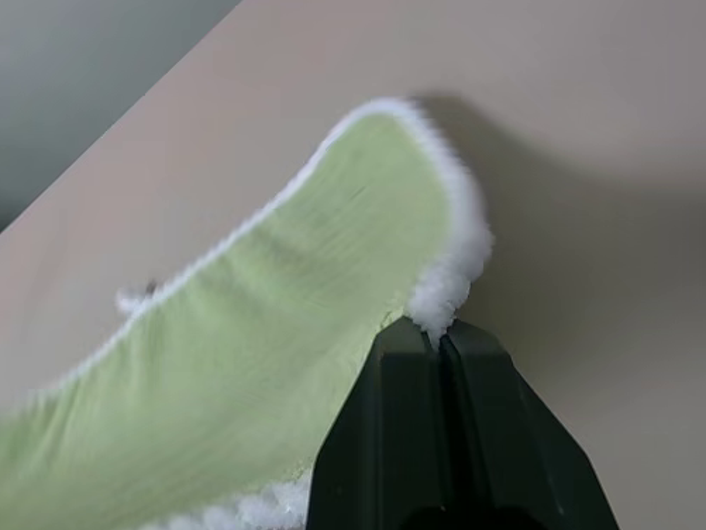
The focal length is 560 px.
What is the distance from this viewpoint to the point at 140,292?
370 mm

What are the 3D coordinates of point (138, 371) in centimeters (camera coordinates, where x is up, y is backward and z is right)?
(-5.7, -29.9, -11.5)

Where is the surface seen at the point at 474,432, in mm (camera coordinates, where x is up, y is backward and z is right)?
(-20, -64, 14)

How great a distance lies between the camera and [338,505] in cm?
6.0

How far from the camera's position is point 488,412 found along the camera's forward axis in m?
0.066

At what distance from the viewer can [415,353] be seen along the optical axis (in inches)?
3.04

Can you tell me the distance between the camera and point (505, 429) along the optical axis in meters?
0.065

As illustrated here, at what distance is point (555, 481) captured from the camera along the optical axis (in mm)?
60

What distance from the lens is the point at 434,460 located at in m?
0.061

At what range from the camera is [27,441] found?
0.343 m

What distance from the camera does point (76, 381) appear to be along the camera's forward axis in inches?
13.49

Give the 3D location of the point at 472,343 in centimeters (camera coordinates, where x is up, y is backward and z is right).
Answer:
(-1.1, -8.0, 1.7)
